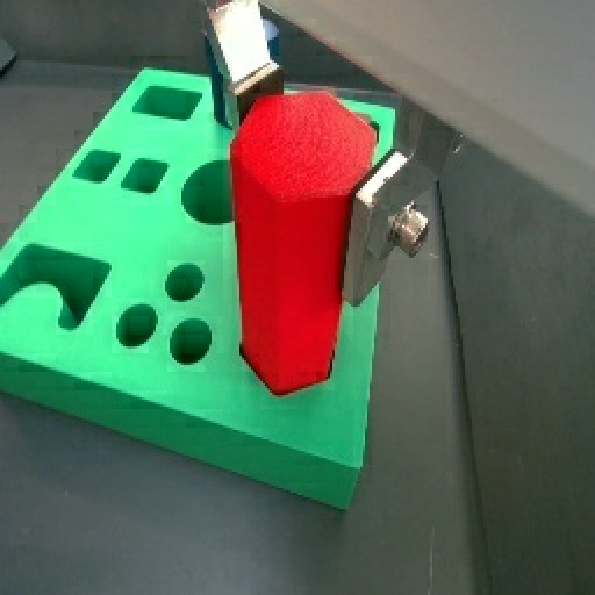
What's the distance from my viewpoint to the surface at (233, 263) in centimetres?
21.8 centimeters
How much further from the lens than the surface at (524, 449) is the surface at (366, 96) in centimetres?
21.5 centimeters
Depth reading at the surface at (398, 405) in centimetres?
22.9 centimeters
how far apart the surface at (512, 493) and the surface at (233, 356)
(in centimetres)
15.2 centimeters
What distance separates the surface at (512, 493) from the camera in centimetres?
18.3 centimeters
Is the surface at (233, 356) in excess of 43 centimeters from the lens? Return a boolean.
False
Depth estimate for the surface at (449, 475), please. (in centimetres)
20.8 centimeters
